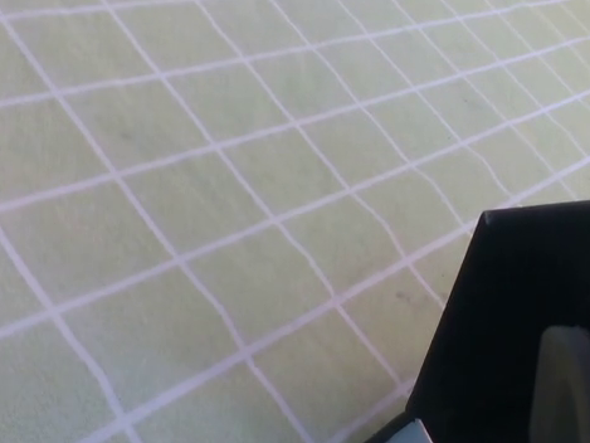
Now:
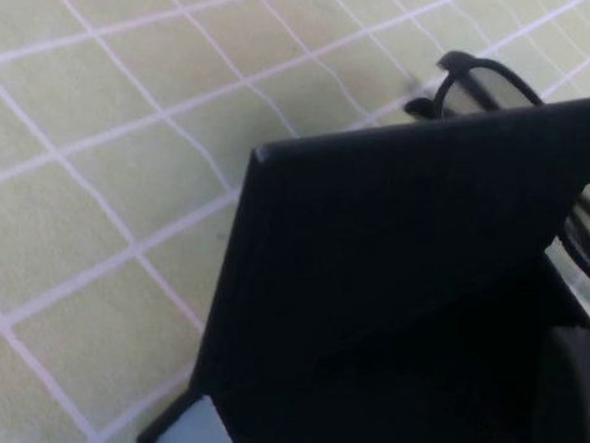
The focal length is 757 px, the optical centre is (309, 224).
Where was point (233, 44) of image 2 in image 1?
[400, 134]
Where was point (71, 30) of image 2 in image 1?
[278, 121]
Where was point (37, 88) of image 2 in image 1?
[257, 167]
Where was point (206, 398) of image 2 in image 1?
[418, 421]
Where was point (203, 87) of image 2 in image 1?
[379, 169]
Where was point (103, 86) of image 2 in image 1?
[305, 166]
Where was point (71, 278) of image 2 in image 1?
[291, 321]
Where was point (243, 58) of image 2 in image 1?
[409, 146]
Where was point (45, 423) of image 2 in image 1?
[280, 435]
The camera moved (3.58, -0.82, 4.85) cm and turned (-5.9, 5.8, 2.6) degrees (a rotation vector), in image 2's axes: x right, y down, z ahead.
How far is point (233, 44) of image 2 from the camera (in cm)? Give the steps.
In image 1: (400, 134)
Lens distortion: small
Corrected for the turn = (400, 134) rotated by (5.9, -5.8, -2.6) degrees = (318, 52)
Shift in x = 318 - 233 = 85 px
Pixels from centre = 318 - 309 = 9 px
Depth = (focal length * move right - pixels from centre * move ahead) / shift = (757 * 3.58 - 9 * 4.85) / 85 = (2710.06 - 43.65) / 85 = 2666.41 / 85 = 31.4 cm
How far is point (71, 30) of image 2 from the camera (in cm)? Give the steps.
In image 1: (278, 121)
Lens distortion: small
Corrected for the turn = (278, 121) rotated by (5.9, -5.8, -2.6) degrees = (193, 42)
Shift in x = 193 - 71 = 122 px
Pixels from centre = 193 - 309 = -116 px
Depth = (focal length * move right - pixels from centre * move ahead) / shift = (757 * 3.58 - (-116) * 4.85) / 122 = (2710.06 - (-562.6)) / 122 = 3272.66 / 122 = 26.8 cm
